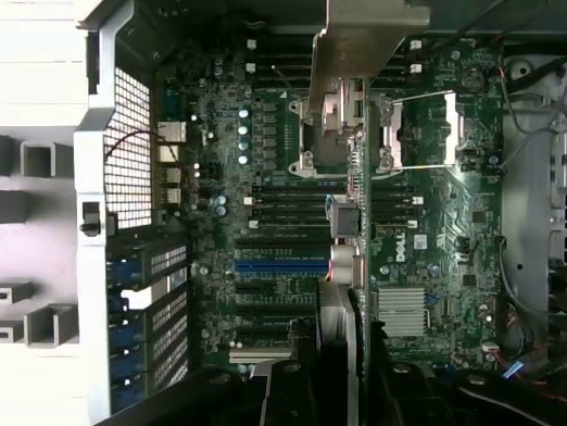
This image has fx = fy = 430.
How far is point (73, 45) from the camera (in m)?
0.403
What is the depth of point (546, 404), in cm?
8.9
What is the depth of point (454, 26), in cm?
36.8
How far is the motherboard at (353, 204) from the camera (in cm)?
38.7
